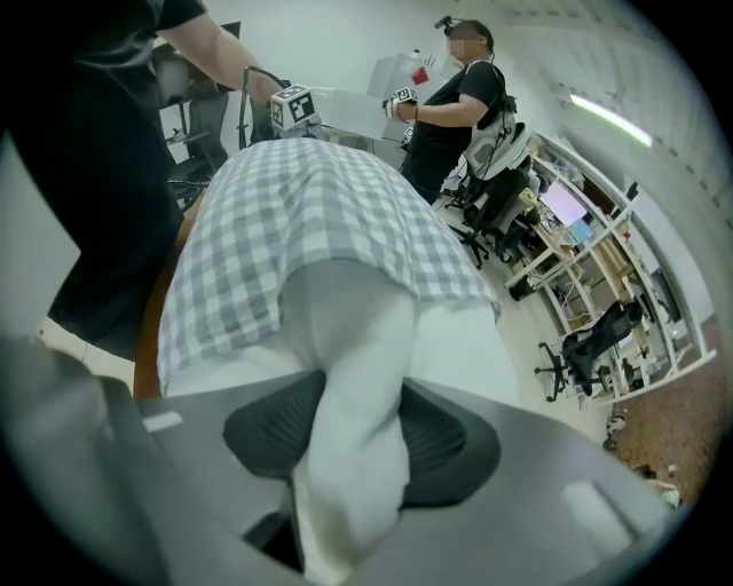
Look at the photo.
Tell me the distance from the camera to point (487, 182). A rough figure will do. -> roughly 1.5 metres
